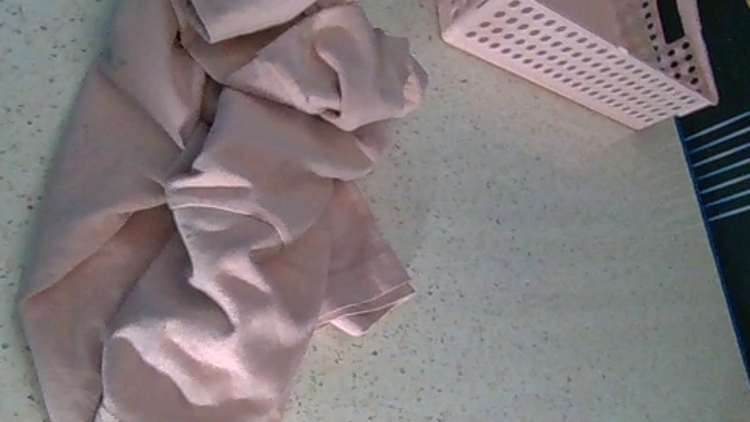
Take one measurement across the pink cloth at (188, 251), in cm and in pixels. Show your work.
Actual size ≈ 19.5 cm
Edges: (43, 199), (373, 319)
Apparent size = √((373 − 43)² + (319 − 199)²) = 351 px
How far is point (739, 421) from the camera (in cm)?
64.5
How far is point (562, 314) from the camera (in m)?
0.513
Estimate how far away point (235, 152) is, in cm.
29.2
